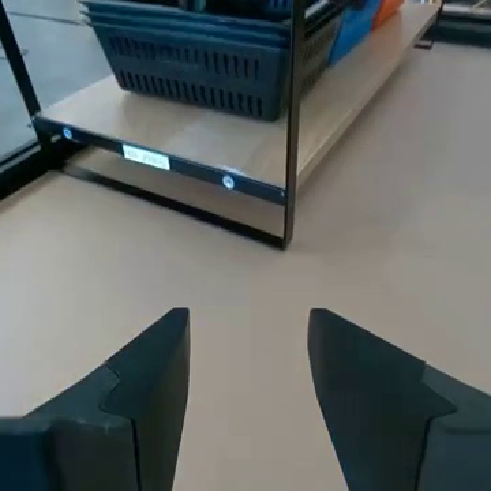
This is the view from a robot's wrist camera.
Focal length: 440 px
Lining up with the black basket @ (220, 72) — what's the left/right and up/down move for the gripper? Answer in centimeters. No need to be exact. Tell me briefly.
=> Move 0 cm to the left and 6 cm up to align with the black basket @ (220, 72).
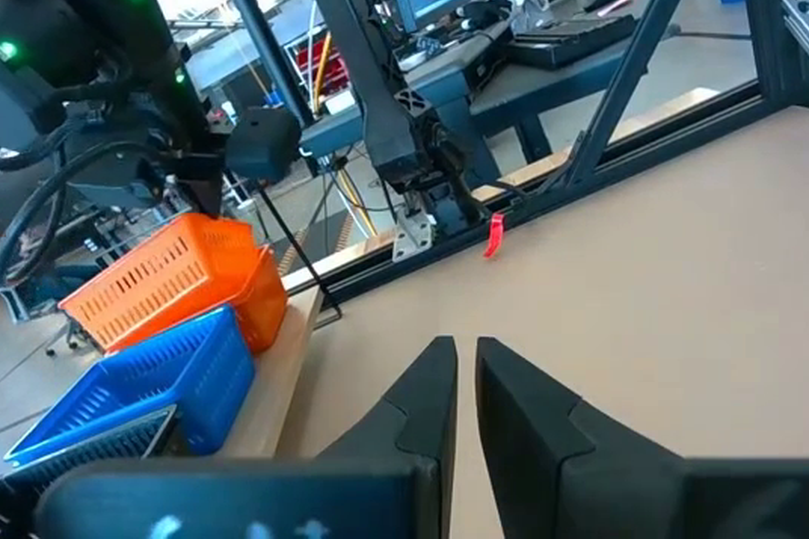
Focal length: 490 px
Lining up with the black basket @ (130, 438) — what's the left/right and up/down move for the gripper? Answer in centimeters. No need to be exact. Tell me briefly.
=> Move 18 cm to the left and 14 cm down to align with the black basket @ (130, 438).
